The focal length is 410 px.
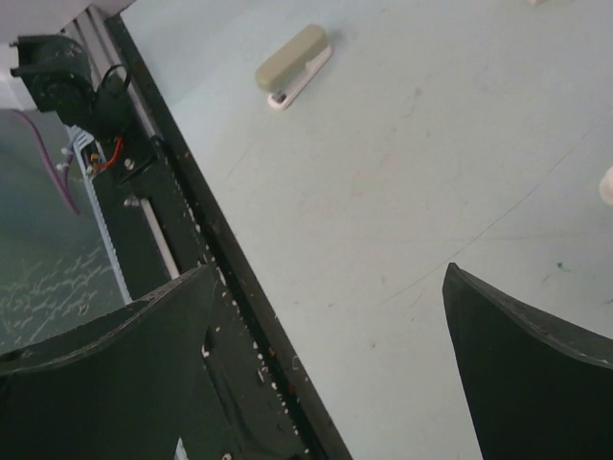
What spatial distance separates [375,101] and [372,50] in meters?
0.075

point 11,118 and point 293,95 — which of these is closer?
point 293,95

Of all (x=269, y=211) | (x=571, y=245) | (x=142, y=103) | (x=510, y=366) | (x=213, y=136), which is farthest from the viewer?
(x=142, y=103)

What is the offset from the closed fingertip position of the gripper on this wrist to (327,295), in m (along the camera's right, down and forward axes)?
(0.014, 0.050, 0.275)

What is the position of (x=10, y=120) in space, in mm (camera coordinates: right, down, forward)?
(-516, -191, 746)

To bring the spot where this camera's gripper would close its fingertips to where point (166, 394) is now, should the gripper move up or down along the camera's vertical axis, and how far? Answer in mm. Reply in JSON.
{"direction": "down", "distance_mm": 26}

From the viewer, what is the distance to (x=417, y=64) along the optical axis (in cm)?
46.8

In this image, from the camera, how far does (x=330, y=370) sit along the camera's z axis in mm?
399

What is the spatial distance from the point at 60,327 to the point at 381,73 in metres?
0.512

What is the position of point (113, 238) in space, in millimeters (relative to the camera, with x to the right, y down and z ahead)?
(-253, 11, 558)

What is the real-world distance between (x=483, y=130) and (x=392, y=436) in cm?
30.9

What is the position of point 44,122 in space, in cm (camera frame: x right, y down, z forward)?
(-43.3, -17.8, 70.4)

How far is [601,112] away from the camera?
1.226ft

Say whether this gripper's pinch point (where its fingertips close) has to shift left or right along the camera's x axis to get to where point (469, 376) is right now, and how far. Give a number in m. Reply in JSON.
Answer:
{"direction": "right", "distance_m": 0.041}

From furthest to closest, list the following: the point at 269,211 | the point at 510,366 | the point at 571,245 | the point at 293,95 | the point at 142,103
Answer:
the point at 142,103 → the point at 293,95 → the point at 269,211 → the point at 571,245 → the point at 510,366

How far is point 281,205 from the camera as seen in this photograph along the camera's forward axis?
0.480 meters

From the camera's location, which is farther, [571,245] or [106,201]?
[106,201]

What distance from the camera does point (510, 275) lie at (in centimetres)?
36.3

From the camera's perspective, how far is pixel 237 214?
499 millimetres

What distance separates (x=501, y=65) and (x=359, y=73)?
160 millimetres

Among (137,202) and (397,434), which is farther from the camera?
(137,202)

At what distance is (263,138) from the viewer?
521 mm

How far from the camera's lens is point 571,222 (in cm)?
35.6

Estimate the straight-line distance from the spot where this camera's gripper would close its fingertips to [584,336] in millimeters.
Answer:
84

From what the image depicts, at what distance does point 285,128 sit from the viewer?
51.2 cm

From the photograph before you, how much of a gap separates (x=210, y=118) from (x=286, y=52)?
14.6 cm

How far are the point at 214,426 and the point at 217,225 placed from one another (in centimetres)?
22.5
